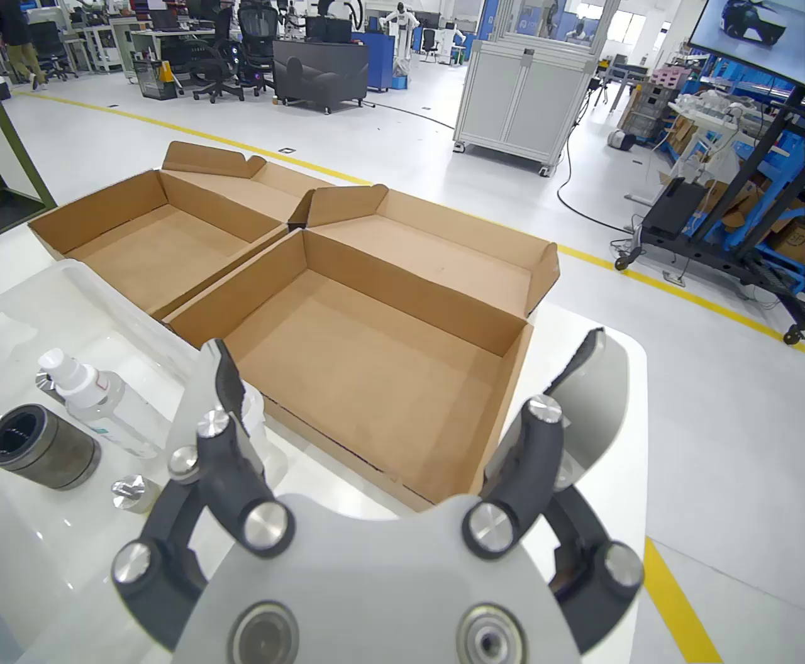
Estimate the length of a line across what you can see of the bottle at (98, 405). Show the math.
Physical span: about 4.1 cm
Edges: (86, 424), (119, 376)
Span in the image = sqrt((119 - 86)^2 + (424 - 376)^2) = 58 px
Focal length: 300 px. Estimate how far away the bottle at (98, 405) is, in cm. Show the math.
Distance = focal length * physical span / span in the image = 300 * 4.1 / 58 = 21.2 cm
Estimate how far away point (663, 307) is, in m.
1.429
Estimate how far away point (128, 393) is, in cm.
22.6
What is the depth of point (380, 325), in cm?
39.7
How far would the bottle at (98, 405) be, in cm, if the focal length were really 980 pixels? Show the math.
Distance = focal length * physical span / span in the image = 980 * 4.1 / 58 = 69.3 cm
